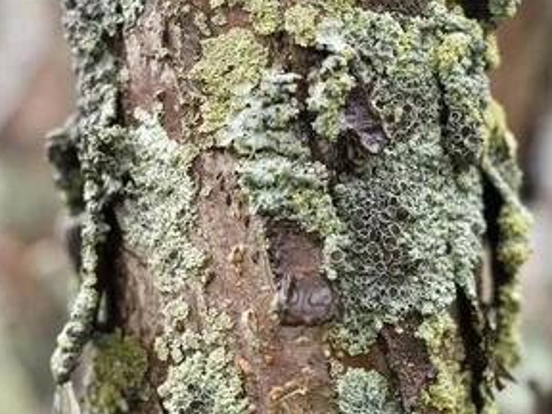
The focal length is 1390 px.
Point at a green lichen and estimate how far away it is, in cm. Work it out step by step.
Position in the image: (413, 167)
Endpoints: (397, 321), (409, 22)
Span in pixels = sqrt((409 - 397)^2 + (321 - 22)^2) = 299 px
Real span ≈ 5.1 cm
Depth = focal length * real span / span in pixels = 1390 * 5.1 / 299 = 23.7 cm
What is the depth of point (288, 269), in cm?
23.4
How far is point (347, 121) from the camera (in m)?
0.23
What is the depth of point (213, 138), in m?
0.23
